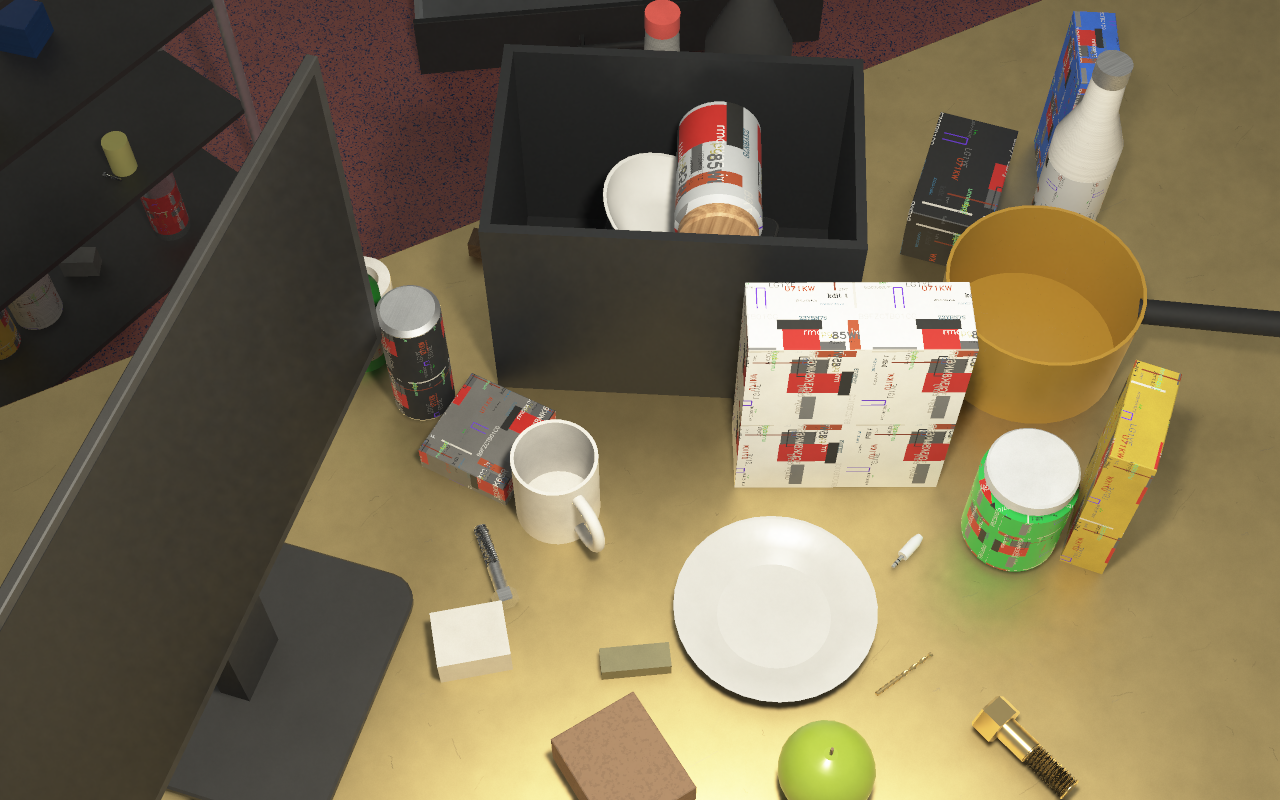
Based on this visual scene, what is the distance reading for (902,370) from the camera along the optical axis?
4.081 feet

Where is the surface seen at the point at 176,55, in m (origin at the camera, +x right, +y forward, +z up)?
(-0.812, 2.872, 0.604)

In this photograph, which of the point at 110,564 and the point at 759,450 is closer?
the point at 110,564

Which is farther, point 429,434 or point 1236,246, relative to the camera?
point 1236,246

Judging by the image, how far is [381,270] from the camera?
4.907ft

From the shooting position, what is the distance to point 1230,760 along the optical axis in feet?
4.155

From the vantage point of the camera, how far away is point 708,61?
136.4 cm

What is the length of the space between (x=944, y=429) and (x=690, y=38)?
1653mm

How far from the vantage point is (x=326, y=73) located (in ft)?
9.350

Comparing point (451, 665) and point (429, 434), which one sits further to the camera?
point (429, 434)

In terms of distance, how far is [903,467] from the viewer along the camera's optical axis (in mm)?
1368

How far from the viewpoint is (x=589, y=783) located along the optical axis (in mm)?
1214

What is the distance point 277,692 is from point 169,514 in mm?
305

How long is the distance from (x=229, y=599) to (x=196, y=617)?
0.051m

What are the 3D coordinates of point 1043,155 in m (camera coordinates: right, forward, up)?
(0.383, 1.556, 0.232)

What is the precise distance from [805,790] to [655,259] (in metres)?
0.418

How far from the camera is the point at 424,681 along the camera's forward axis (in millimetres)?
1301
